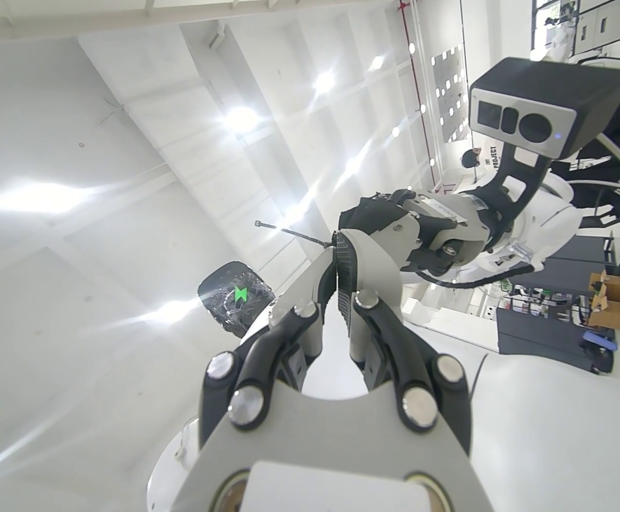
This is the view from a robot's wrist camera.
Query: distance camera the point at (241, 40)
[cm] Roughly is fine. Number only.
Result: 452
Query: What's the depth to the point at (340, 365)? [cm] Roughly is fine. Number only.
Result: 33
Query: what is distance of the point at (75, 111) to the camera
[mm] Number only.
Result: 3947
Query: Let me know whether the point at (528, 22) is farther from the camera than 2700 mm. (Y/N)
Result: Y.
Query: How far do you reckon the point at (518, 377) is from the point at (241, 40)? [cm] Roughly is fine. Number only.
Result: 635
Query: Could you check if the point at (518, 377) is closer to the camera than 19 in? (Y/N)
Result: Y.
